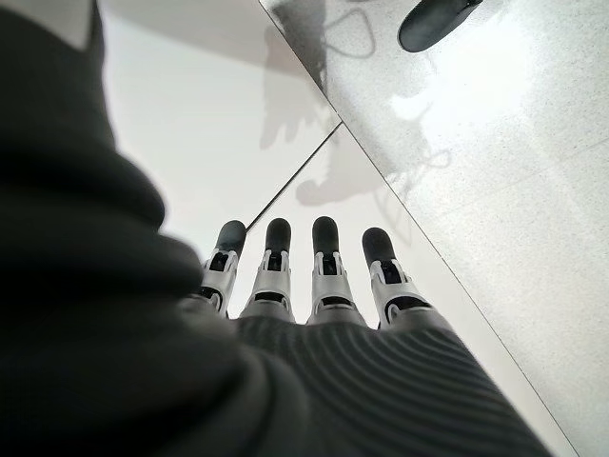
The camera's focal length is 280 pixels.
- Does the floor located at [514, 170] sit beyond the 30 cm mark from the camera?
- Yes.
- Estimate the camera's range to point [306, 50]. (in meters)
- ~0.530 m.
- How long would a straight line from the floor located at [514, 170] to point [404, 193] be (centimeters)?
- ~19.0 cm.
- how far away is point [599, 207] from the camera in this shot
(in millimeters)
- ~502 mm.
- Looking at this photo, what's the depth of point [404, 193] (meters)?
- ~0.595 m.
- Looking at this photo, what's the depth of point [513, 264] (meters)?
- ~0.594 m.
